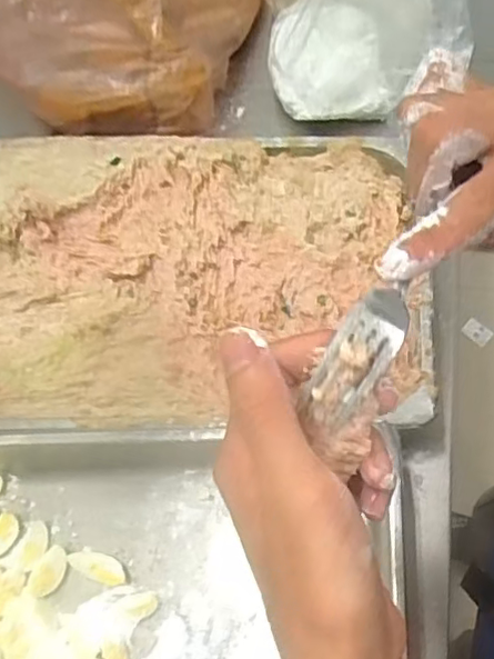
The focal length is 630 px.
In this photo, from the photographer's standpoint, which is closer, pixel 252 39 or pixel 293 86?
pixel 293 86

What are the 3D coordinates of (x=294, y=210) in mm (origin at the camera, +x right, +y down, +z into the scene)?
(58, -121, 752)

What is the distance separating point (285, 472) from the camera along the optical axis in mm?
212

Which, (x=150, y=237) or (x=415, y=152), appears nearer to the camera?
(x=415, y=152)

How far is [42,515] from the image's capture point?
0.689 m

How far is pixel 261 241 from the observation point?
74.2 centimetres

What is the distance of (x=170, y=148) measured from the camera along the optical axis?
0.787 m

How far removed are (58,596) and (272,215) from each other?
1.495 feet

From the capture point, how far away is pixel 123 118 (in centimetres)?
85.4

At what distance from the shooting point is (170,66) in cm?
82.4

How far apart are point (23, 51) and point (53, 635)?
0.646 m

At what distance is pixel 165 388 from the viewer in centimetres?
67.0

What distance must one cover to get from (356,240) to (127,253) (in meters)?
0.242

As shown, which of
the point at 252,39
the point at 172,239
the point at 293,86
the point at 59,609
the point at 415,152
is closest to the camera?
the point at 415,152

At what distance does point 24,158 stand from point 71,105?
11.7 cm

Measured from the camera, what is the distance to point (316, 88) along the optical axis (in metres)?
0.811

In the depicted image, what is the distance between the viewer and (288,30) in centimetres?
84.4

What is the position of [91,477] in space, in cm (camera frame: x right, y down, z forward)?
(-16.3, 16.2, 69.7)

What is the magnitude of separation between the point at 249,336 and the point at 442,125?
13.2cm

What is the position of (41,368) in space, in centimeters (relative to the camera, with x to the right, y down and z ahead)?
(-18.8, 4.5, 65.0)

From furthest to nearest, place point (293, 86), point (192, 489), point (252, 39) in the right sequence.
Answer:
point (252, 39), point (293, 86), point (192, 489)

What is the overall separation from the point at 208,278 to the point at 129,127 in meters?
0.241
